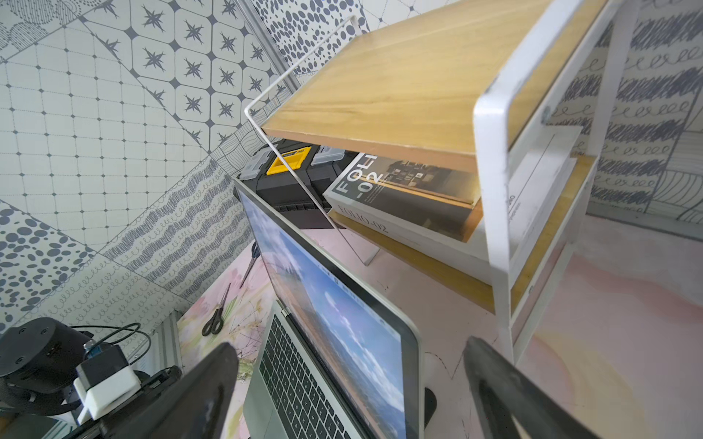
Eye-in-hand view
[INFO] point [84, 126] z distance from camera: 21.5 in
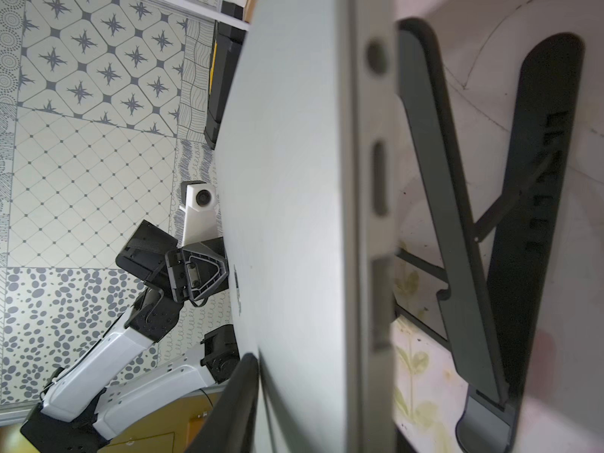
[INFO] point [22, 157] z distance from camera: 22.5 in
